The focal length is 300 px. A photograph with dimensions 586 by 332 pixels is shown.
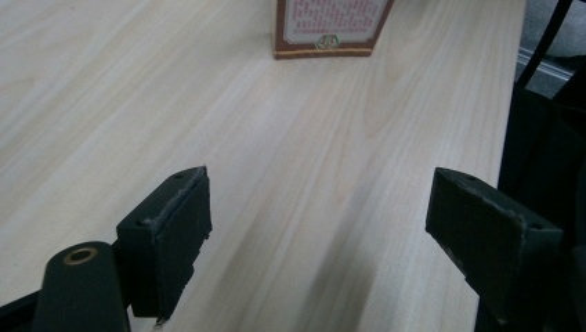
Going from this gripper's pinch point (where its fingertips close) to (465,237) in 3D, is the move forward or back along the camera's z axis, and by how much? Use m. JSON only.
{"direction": "back", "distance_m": 0.034}

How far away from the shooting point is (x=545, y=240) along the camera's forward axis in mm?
61

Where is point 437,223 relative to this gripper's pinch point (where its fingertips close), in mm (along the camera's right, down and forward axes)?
(35, 10, -21)

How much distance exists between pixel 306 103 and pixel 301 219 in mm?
65

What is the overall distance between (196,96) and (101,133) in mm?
49

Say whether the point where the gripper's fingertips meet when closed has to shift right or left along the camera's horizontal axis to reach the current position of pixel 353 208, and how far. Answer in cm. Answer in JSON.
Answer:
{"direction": "right", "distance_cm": 1.8}

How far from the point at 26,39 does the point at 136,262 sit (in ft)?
0.58

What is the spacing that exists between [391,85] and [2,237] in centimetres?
19.9

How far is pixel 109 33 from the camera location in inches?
6.82

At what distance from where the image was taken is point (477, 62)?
0.622ft

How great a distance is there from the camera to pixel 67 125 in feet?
0.48

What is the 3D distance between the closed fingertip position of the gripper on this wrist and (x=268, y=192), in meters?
0.03

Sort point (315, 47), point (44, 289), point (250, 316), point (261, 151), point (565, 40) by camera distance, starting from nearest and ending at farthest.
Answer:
1. point (44, 289)
2. point (250, 316)
3. point (261, 151)
4. point (315, 47)
5. point (565, 40)

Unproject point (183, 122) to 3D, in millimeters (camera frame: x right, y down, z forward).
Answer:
(-56, -22, 151)

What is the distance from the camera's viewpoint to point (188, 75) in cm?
16.5

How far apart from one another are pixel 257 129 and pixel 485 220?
0.11 m

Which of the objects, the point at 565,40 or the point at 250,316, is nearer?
the point at 250,316

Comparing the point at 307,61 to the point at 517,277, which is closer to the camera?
the point at 517,277

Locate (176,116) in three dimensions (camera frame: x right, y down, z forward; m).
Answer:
(-0.060, -0.025, 0.153)

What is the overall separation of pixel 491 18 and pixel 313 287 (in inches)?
8.73

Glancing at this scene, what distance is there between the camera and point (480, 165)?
0.512 ft

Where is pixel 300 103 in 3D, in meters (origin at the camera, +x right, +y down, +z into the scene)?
(0.004, -0.034, 0.163)

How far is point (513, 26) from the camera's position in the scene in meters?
0.21

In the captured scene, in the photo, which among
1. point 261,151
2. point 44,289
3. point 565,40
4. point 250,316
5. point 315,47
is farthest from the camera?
point 565,40

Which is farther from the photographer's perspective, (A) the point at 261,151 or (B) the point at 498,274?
(A) the point at 261,151

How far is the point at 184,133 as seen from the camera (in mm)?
149

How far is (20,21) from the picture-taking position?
0.563 feet
